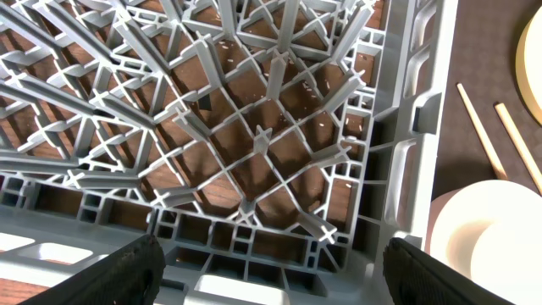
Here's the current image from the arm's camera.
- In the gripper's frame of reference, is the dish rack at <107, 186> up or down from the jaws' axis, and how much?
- down by 3.6 cm
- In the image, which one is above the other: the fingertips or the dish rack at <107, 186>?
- the dish rack at <107, 186>
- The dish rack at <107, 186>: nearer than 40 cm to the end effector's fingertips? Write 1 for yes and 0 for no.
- 1
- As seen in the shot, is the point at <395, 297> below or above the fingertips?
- below
